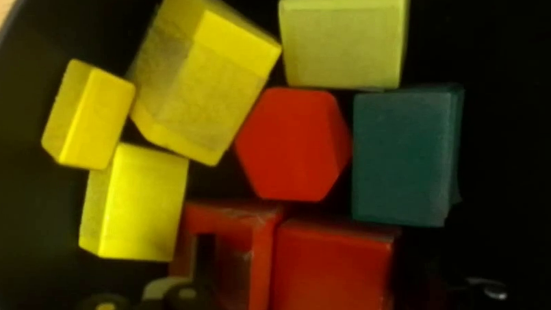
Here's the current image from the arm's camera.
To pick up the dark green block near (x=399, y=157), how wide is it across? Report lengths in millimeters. 31 millimeters
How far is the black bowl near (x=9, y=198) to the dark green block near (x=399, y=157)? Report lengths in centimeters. 11.6 centimeters
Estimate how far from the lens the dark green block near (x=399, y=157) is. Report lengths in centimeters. 15.7 centimeters
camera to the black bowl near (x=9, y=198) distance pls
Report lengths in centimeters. 13.7 centimeters
